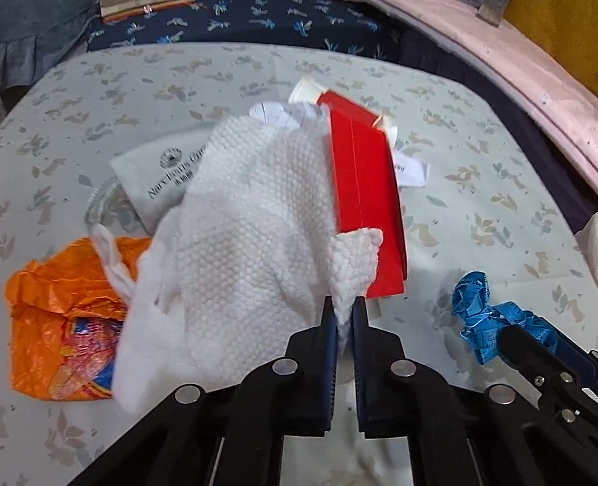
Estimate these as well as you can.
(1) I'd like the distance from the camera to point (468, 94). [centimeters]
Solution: I'd say 39.0 centimeters.
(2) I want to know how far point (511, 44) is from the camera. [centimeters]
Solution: Somewhere near 61.6 centimeters.
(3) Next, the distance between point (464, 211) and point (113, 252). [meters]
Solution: About 0.252 meters apart.
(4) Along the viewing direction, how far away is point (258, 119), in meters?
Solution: Point (258, 119) sits about 0.180 meters away.
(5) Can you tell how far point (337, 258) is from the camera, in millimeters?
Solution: 112 millimeters or so.
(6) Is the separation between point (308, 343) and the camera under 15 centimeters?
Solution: Yep.
